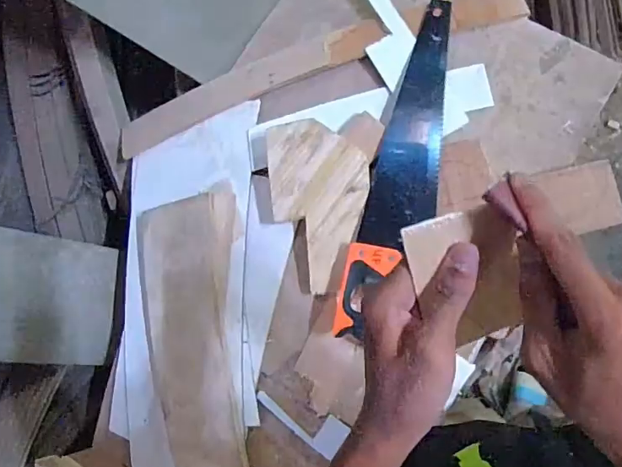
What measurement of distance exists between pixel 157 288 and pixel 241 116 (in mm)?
275

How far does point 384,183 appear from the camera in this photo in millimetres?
674

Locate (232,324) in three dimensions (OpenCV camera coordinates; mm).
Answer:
(-113, 123, 724)

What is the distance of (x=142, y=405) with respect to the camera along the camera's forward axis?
2.461 ft

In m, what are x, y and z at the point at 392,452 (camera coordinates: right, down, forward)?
(0.045, 0.130, 0.287)

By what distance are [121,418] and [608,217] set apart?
0.766 meters

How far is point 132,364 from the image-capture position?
772 mm

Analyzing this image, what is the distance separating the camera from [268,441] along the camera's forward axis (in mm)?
683

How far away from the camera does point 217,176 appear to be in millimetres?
771

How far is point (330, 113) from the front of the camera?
72.1 cm

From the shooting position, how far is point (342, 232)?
0.677 metres

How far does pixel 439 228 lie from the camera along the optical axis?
26.6 cm

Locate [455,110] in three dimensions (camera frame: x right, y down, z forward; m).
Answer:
(0.183, -0.169, 0.666)

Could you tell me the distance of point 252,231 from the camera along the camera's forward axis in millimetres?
733
